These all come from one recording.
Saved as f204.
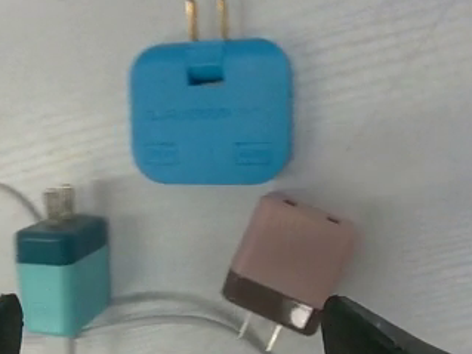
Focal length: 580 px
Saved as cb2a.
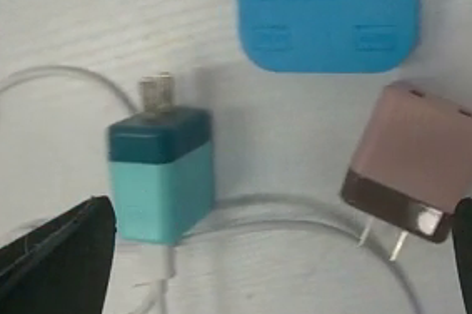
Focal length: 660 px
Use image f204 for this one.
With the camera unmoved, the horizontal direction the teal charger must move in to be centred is right.
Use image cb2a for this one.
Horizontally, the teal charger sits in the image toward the left.
